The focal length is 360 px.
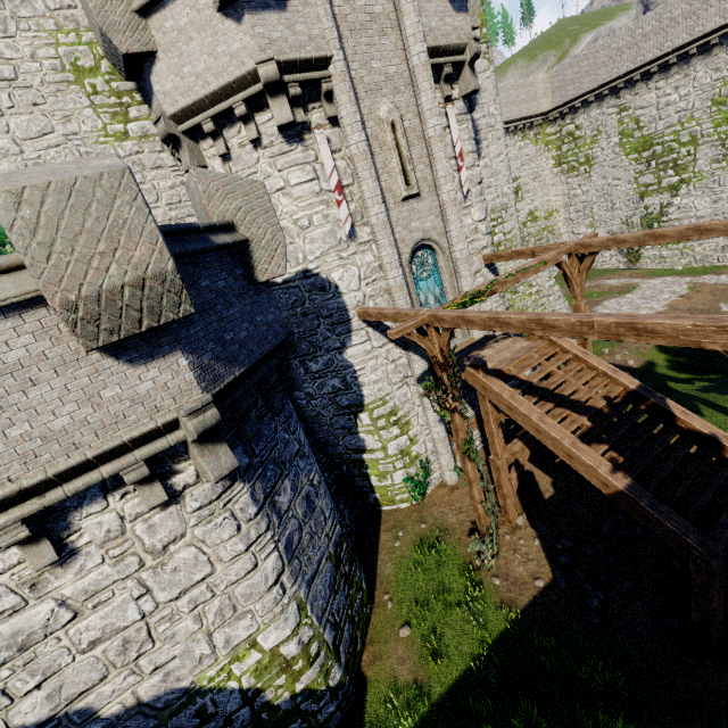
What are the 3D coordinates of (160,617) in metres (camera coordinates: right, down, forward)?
(-3.42, 4.26, 6.13)

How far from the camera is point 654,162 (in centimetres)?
2597

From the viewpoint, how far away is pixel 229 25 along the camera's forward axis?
28.6ft

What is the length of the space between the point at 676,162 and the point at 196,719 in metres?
36.8

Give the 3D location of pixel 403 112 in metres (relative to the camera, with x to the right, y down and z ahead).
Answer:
(1.23, -7.87, 11.37)

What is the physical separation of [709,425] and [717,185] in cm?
2480

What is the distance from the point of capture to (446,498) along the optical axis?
13.8 metres

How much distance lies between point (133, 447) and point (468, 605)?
9.49 metres

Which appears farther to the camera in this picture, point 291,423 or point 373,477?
point 373,477

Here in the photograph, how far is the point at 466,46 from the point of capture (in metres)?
11.6

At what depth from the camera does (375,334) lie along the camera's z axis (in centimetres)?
1212

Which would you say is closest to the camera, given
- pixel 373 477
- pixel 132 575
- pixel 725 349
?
pixel 725 349

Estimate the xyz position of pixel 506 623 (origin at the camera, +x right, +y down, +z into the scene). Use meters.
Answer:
(3.54, 6.44, 9.02)

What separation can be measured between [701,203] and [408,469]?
28332 millimetres

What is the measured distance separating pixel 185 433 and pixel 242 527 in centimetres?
232

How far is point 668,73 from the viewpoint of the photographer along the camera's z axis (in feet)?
77.3

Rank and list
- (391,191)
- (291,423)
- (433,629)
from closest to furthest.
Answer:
(291,423), (433,629), (391,191)

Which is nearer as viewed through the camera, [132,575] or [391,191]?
[132,575]

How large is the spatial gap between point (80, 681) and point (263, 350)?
235 inches

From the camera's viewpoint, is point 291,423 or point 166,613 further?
point 291,423

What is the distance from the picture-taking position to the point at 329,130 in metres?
10.4

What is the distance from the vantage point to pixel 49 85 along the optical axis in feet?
32.4

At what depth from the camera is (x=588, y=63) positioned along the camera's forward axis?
26297mm
